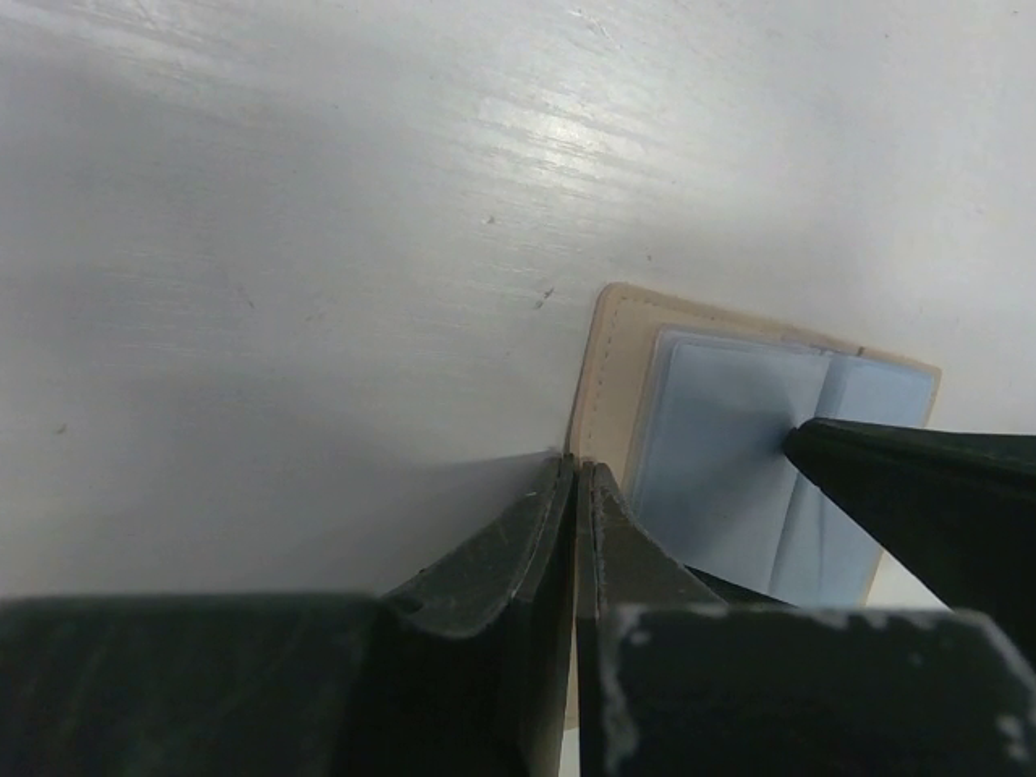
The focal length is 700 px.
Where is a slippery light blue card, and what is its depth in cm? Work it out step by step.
Position in the image: (729, 509)
Opposite edges: (746, 586), (800, 346)
Apparent size = sqrt((800 - 746)**2 + (586 - 346)**2) = 246 px
Real size ~ 7.4 cm
Depth = focal length * real size / apparent size = 700 * 7.4 / 246 = 21.1 cm
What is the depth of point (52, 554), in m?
0.098
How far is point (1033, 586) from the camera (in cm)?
15.3
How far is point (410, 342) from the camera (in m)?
0.123
